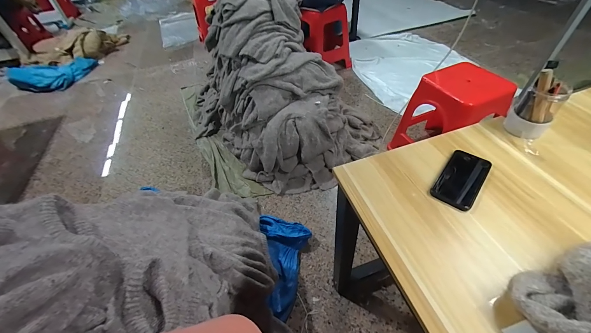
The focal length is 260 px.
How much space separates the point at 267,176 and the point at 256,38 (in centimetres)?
75.5

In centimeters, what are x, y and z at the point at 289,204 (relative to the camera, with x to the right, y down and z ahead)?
(-3.4, 20.4, 137.5)

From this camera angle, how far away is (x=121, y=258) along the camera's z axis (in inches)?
21.25

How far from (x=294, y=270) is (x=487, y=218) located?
0.816m

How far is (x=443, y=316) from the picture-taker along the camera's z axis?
0.402 metres

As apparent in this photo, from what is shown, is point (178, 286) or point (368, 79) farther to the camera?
point (368, 79)

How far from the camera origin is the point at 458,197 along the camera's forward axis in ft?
1.718

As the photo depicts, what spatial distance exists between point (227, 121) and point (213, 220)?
2.539ft

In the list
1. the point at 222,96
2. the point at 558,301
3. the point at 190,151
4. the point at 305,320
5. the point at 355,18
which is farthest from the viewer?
the point at 355,18

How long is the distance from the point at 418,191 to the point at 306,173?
35.30 inches

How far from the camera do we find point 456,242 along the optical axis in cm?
46.6

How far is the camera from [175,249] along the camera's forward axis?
63.4 cm

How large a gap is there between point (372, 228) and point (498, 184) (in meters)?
0.288

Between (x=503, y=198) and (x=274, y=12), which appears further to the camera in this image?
(x=274, y=12)

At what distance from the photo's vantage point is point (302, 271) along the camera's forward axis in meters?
1.134

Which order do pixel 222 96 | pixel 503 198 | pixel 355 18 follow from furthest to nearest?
pixel 355 18
pixel 222 96
pixel 503 198

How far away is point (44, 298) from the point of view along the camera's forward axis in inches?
15.14

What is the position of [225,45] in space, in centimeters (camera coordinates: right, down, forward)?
(-39.4, -67.9, 144.6)

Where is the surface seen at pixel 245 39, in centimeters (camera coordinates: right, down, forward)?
(-27.1, -69.3, 140.8)

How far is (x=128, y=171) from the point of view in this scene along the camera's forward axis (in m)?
1.575

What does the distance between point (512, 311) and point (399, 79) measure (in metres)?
1.935

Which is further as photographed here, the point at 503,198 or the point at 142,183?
the point at 142,183

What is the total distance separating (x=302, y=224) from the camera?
1.271 metres
